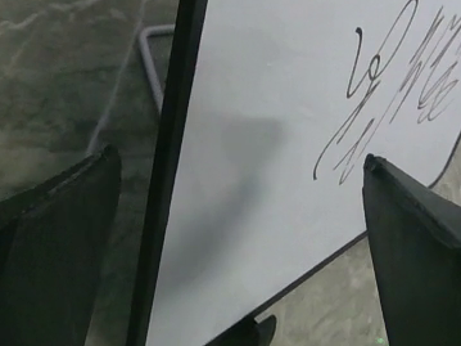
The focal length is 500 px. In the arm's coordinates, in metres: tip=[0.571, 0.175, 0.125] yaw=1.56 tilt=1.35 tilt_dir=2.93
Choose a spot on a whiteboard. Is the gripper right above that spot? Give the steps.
Whiteboard: pixel (275, 89)
Where the gripper would land: (206, 174)
Gap right in the picture ~ 0.016 m
Gap up in the picture ~ 0.029 m
Picture right, in the arm's axes = (cos(yaw), sin(yaw)) = (cos(1.56), sin(1.56)) = (0.011, 1.000)
Picture up, in the arm's axes = (-sin(yaw), cos(yaw)) = (-1.000, 0.011)
Move = gap right * picture right + gap up * picture up = 0.016 * (0.011, 1.000) + 0.029 * (-1.000, 0.011) = (-0.029, 0.016) m
Goal = tip + move = (0.571, 0.175) + (-0.029, 0.016) = (0.542, 0.191) m
Length of the move = sqrt((-0.029)**2 + 0.016**2) = 0.033 m
Lined up (within 0.02 m)? 0.033 >= 0.02, so no
